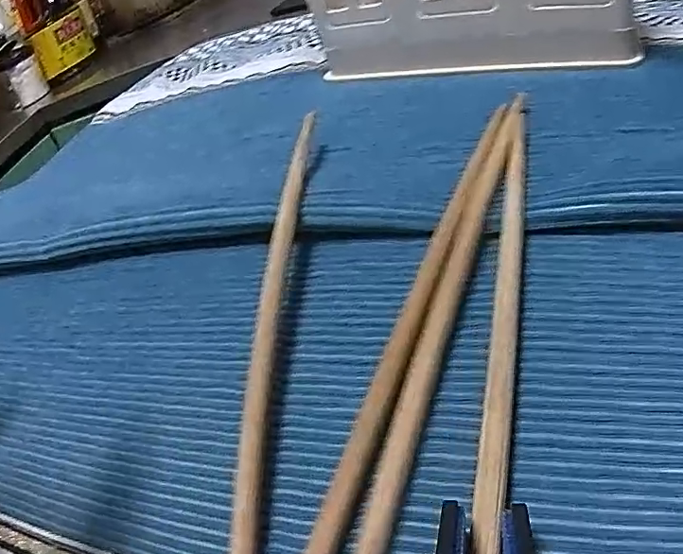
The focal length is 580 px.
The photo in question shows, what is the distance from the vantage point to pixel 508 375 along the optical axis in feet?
0.492

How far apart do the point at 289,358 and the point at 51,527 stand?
10.3 cm

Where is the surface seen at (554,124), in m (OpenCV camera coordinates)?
(0.091, -0.071, 0.241)

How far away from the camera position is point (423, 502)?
134 mm

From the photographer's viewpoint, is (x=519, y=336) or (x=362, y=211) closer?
(x=519, y=336)

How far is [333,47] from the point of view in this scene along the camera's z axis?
1.130 ft

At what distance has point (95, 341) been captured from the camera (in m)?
0.237

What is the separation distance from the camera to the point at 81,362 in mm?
230

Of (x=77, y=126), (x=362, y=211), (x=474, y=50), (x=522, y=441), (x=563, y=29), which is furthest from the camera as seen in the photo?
(x=77, y=126)

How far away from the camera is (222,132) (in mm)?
348

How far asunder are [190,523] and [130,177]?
0.803ft

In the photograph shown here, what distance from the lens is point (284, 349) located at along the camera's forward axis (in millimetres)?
192

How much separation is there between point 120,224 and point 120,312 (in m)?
0.053

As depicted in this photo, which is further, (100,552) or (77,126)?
(77,126)

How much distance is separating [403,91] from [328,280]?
0.492 ft

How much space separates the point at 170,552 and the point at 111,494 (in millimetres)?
36

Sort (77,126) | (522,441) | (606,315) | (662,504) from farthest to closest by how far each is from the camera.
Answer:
(77,126) → (606,315) → (522,441) → (662,504)

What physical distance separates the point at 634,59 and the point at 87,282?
30.9cm

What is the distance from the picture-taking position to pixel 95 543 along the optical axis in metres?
0.158

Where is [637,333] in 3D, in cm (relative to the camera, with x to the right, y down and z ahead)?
(8.4, 1.5, 15.1)

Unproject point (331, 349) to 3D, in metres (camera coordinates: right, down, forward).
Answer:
(-0.003, 0.023, 0.185)

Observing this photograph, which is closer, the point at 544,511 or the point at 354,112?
the point at 544,511

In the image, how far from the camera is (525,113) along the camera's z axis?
0.829 feet
